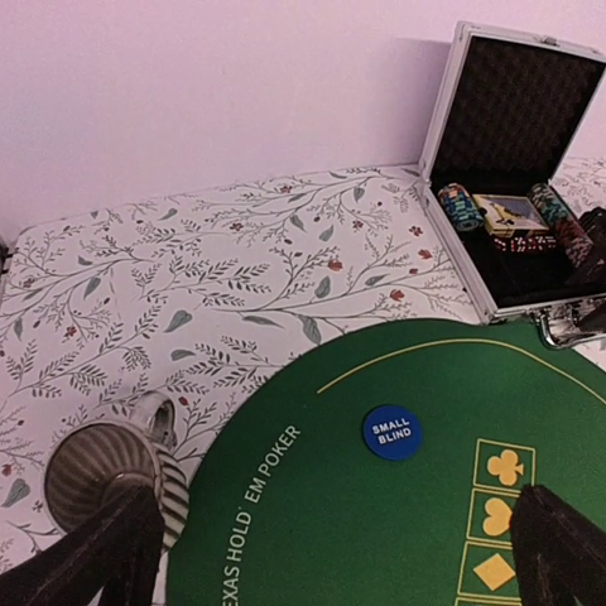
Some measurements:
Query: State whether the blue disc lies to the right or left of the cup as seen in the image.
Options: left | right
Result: right
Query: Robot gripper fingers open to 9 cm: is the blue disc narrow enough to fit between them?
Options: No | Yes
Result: Yes
